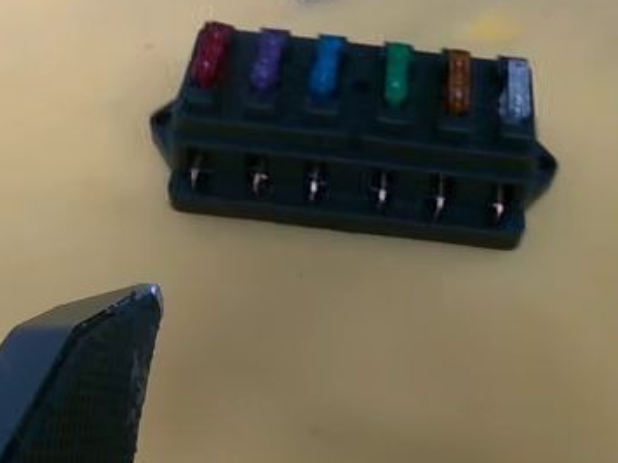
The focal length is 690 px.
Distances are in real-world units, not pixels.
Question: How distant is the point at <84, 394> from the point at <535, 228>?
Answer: 15.3 cm.

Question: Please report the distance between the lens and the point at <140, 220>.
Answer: 19.8 cm.

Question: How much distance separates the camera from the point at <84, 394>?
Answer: 7.4 cm.

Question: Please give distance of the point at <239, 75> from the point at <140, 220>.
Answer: 4.9 cm.

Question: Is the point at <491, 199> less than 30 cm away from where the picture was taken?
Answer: Yes.

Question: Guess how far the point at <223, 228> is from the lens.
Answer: 19.7 cm.

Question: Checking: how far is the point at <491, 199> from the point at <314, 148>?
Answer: 5.1 cm.

